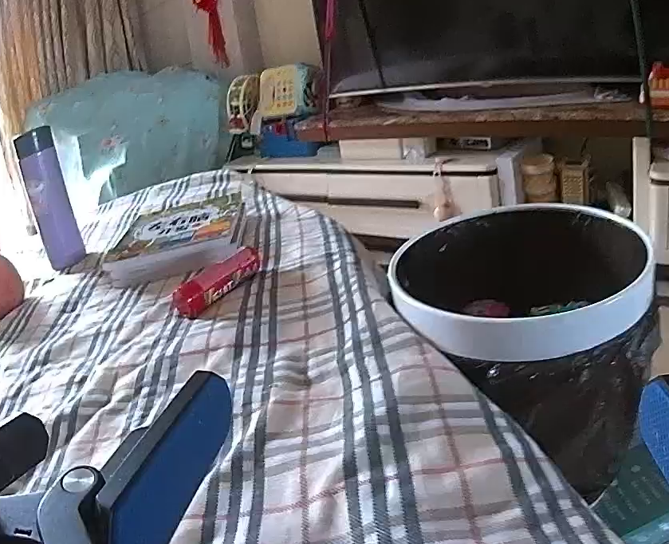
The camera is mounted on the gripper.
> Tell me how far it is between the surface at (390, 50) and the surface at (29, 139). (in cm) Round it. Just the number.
117
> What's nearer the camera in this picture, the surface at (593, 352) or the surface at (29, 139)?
surface at (593, 352)
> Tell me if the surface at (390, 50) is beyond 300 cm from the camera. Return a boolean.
False
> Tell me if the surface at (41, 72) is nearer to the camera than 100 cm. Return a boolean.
False
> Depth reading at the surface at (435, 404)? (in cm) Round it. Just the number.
25
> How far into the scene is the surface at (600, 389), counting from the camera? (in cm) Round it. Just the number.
26
